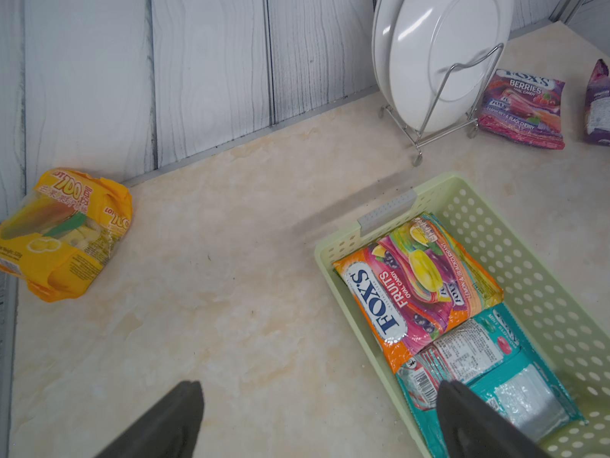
Compute the offset of the teal packet from the fingertips (where they meet when closed) in the camera frame, x right, y down, z forward, in inches. (7.6, 2.6, 7.4)
